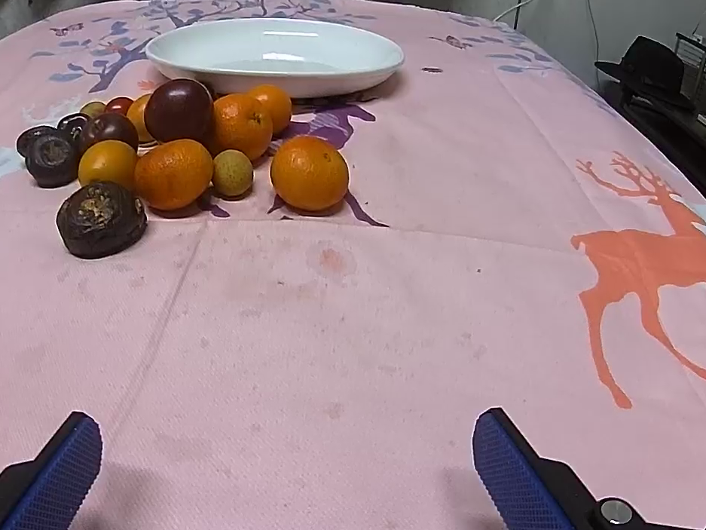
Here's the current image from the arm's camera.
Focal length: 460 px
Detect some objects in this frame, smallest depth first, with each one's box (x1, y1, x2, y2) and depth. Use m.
- orange fruit: [134, 139, 213, 211]; 0.228 m
- orange fruit: [270, 136, 350, 212]; 0.236 m
- orange fruit: [78, 139, 137, 190]; 0.237 m
- orange fruit: [212, 94, 274, 161]; 0.266 m
- orange fruit: [246, 84, 292, 136]; 0.303 m
- white oval plate: [145, 18, 405, 100]; 0.463 m
- black hat: [595, 36, 694, 108]; 0.869 m

